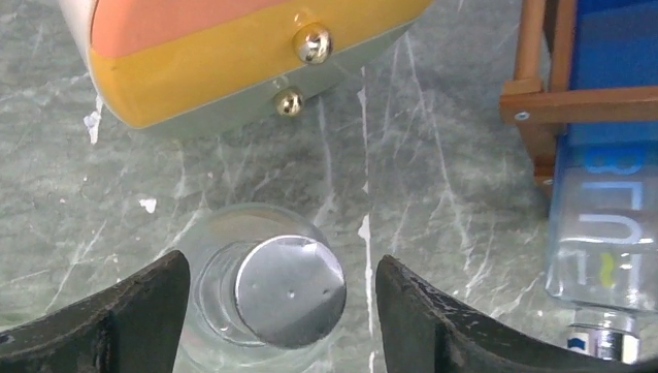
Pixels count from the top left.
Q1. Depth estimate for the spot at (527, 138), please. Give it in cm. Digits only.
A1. 29.7

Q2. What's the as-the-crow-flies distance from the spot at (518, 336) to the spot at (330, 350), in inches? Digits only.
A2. 11.4

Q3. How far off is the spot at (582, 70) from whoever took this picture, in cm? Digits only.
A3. 28.9

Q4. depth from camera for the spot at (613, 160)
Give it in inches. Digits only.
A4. 10.6

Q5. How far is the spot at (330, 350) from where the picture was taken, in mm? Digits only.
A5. 352

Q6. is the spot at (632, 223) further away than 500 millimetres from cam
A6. No.

